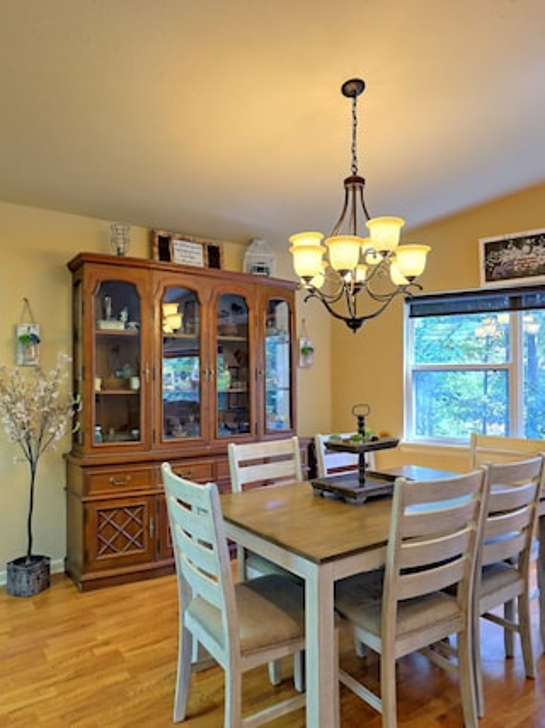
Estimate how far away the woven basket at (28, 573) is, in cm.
296.5
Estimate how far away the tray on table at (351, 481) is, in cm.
219.3
